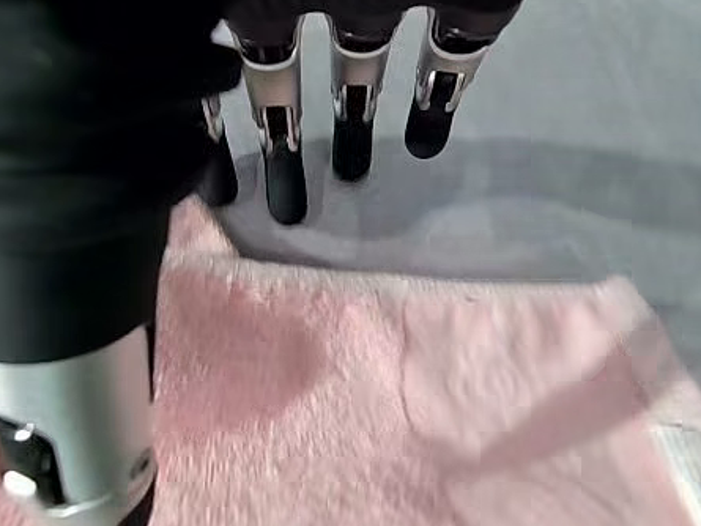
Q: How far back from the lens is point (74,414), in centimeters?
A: 6.7
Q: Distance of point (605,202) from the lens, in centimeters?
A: 29.7
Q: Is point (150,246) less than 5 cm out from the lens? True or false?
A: false
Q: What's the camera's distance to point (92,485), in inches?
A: 2.9
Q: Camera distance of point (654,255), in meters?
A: 0.323
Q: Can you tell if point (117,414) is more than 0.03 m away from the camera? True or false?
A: true
